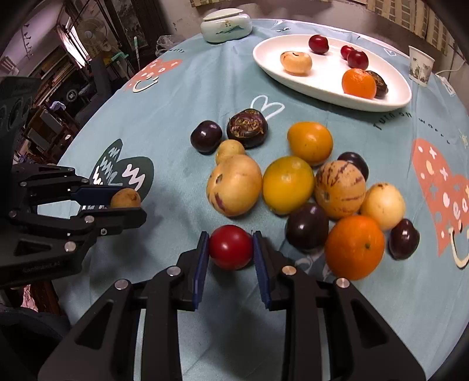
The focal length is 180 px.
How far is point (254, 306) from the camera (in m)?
0.108
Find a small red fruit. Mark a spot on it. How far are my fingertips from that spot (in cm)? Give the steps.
Where the fingertips would meet: at (233, 241), depth ≈ 12.9 cm
Small red fruit: at (230, 248), depth ≈ 10.6 cm
Ahead = object depth - fingertip depth = 10.6 - 12.9 = -2.3 cm
Right of the fingertips ≈ -0.2 cm
Down from the fingertips ≈ -0.2 cm
Total distance = sqrt(ahead^2 + right^2 + down^2) = sqrt((-2.3)^2 + (-0.2)^2 + (-0.2)^2) = 2.3 cm
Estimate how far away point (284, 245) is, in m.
0.124
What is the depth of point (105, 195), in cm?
12.7
